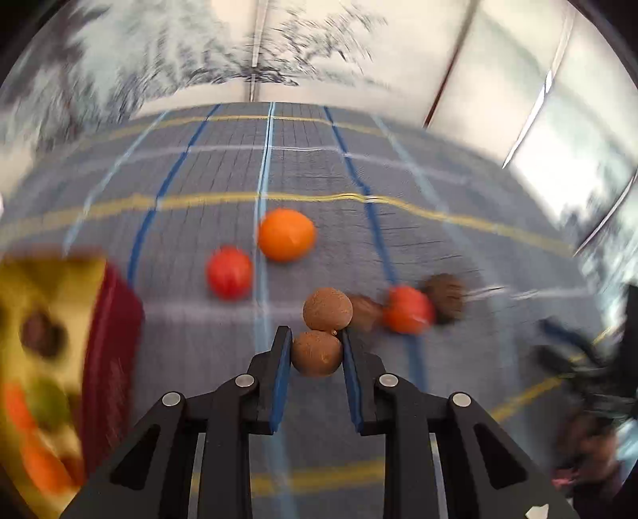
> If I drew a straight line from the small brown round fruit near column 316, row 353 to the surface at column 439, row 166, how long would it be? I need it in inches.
They're about 15.0 in apart.
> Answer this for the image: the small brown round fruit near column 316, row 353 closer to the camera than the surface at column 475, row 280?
Yep.
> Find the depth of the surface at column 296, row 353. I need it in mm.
Depth: 104 mm.
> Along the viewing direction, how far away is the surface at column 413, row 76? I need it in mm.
It's 458 mm away.
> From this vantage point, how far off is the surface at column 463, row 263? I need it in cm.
It's roughly 21.5 cm from the lens.
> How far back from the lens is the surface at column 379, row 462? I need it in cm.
Maybe 10.8 cm.
